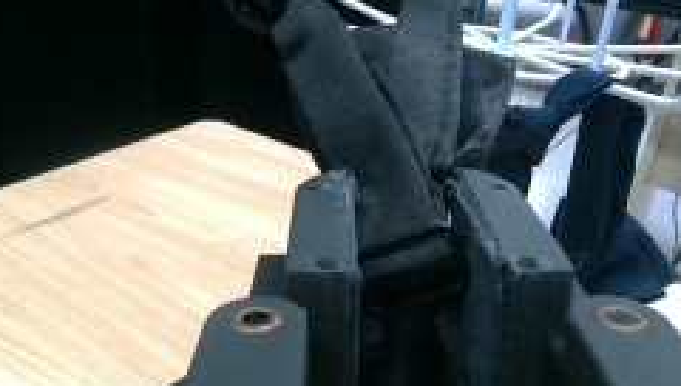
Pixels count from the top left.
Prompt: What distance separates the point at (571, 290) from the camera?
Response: about 77 millimetres

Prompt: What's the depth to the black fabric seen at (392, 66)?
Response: about 132 millimetres

